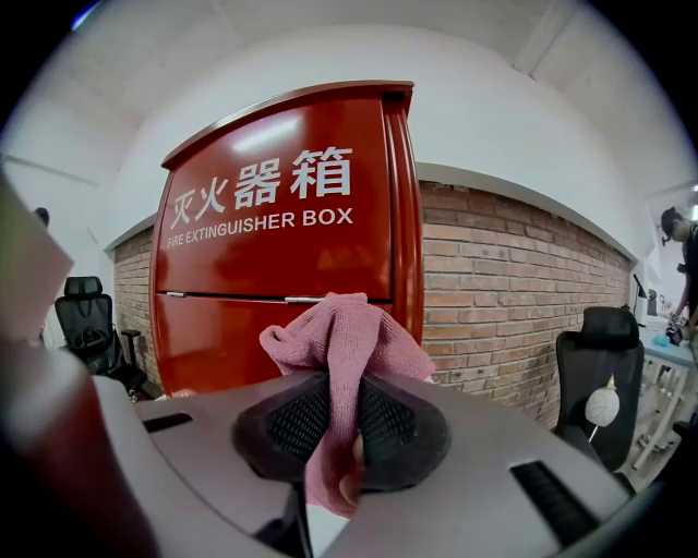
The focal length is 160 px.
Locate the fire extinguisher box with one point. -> (273, 218)
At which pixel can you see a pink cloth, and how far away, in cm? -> (341, 332), 9.4 centimeters
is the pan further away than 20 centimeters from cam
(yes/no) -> I don't see the pan anywhere in the frame.
